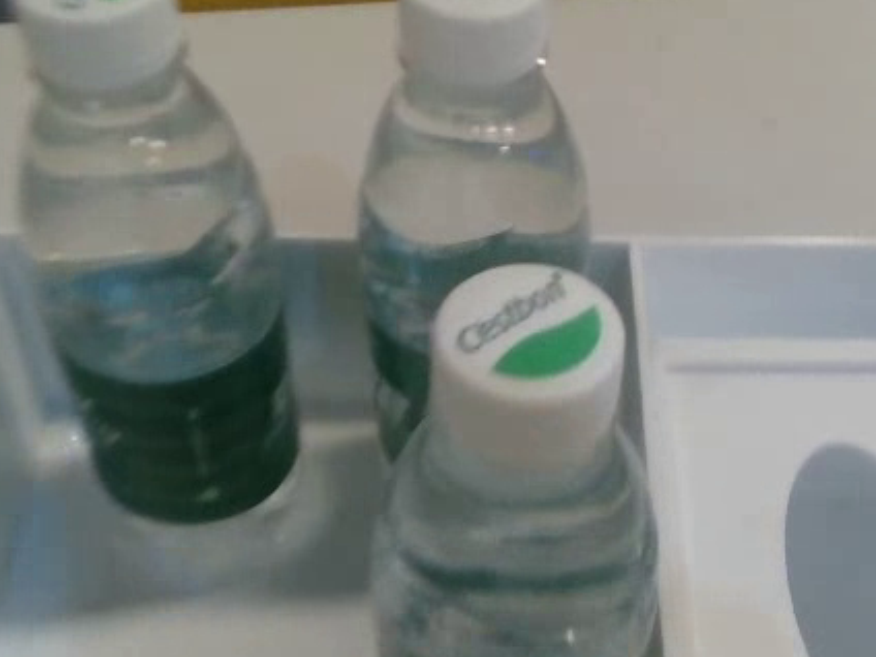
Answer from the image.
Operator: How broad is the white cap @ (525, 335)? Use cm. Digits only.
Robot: 3.0
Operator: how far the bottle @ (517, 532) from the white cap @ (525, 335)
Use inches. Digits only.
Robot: 1.6
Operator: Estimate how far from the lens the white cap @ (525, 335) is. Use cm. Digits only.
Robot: 20.0
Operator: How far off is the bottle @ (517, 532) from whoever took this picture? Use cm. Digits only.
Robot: 22.3
